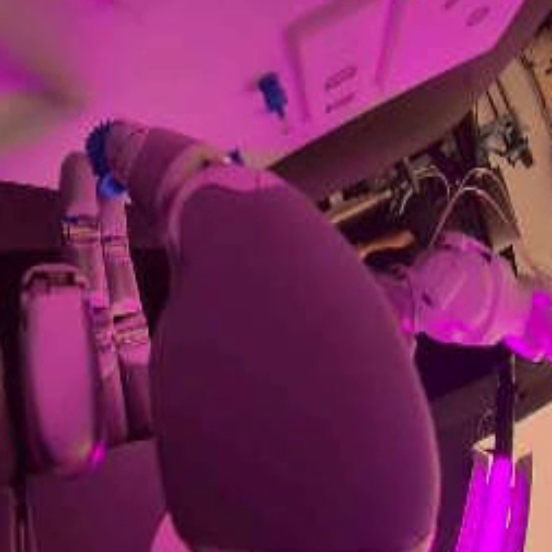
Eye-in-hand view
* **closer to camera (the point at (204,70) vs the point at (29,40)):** the point at (29,40)
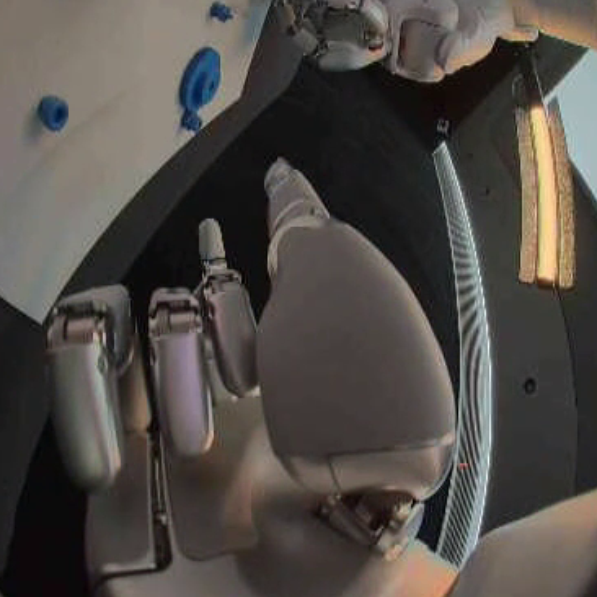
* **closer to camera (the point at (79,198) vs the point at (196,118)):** the point at (79,198)
